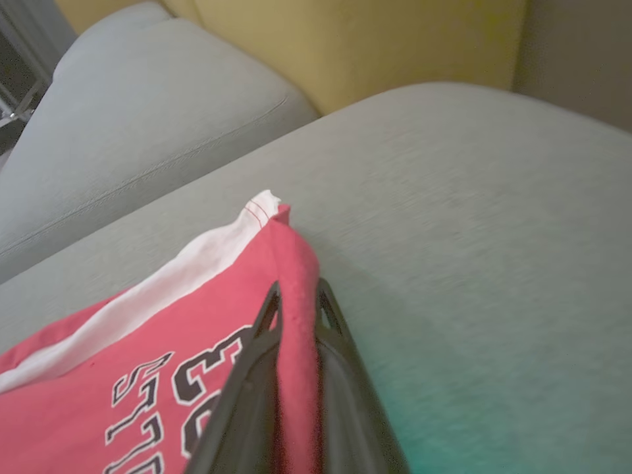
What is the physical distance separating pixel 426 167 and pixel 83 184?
1.421 feet

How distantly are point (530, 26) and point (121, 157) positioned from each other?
2.005 feet

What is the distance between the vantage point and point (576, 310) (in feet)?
0.459

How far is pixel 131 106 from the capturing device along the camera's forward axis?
0.525 meters

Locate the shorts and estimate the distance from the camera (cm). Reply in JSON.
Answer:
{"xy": [71, 395], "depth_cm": 13.0}

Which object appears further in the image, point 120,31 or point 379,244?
point 120,31

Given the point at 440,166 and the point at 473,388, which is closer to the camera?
the point at 473,388

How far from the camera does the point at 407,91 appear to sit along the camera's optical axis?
342 millimetres

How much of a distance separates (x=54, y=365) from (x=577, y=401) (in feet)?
0.737

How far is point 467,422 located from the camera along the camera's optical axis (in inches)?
4.68

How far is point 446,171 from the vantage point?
22.5 centimetres

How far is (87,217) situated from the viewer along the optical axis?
1.351ft

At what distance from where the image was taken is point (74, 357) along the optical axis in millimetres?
147

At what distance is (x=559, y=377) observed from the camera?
0.122 metres

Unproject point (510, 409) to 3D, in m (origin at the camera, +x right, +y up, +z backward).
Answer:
(0.072, -0.064, -0.118)

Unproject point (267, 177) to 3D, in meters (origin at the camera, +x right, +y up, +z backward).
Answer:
(-0.041, 0.050, -0.275)

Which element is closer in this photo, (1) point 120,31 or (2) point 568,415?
(2) point 568,415

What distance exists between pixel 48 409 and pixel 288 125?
1.425ft
